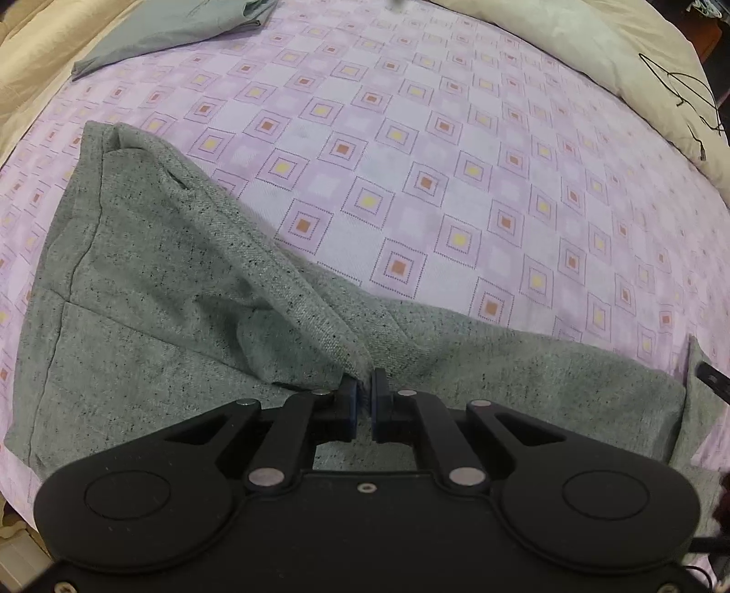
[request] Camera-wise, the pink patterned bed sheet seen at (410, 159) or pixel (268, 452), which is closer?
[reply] Closer: pixel (268, 452)
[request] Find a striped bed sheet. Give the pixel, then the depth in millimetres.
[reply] I can't see the striped bed sheet here.
